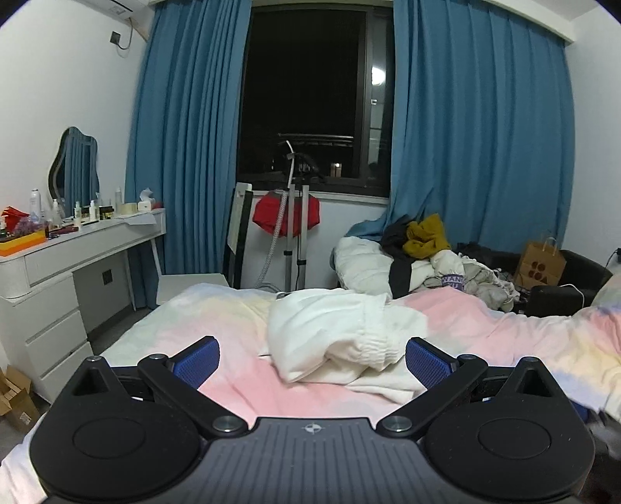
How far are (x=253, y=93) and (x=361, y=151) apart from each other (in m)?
0.854

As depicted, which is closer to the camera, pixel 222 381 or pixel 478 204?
pixel 222 381

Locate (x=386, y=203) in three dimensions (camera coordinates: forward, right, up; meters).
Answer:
(1.730, 0.446, 0.405)

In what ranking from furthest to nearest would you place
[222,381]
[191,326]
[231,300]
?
[231,300] > [191,326] > [222,381]

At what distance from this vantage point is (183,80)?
1.619 meters

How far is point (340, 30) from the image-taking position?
4.992 ft

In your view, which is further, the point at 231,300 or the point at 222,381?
the point at 231,300

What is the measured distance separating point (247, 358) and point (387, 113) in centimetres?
172.7

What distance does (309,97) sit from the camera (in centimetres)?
172.1

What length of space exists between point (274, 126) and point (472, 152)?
1284mm

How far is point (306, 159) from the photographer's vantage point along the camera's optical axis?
4.432 ft

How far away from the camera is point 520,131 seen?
134.6 cm

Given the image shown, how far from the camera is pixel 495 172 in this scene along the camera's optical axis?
1.438 m

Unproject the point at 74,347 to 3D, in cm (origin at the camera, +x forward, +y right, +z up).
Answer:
(102.9, -115.5, -37.7)

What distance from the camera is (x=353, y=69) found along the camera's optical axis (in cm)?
161.1

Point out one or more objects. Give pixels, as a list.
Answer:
- wavy mirror (74,167)

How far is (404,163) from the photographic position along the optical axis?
1.499 m

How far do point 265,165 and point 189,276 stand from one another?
89.0cm
